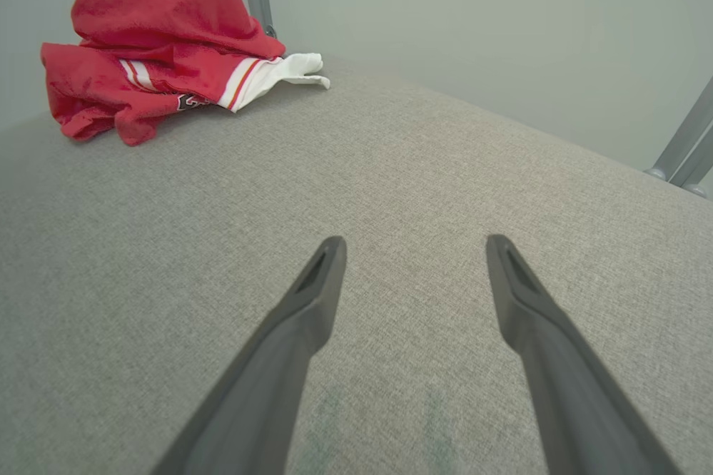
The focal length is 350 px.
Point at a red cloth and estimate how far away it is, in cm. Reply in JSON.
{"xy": [175, 41], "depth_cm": 32.6}
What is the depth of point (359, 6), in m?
0.757
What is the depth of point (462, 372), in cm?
17.7
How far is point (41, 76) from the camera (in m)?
0.568
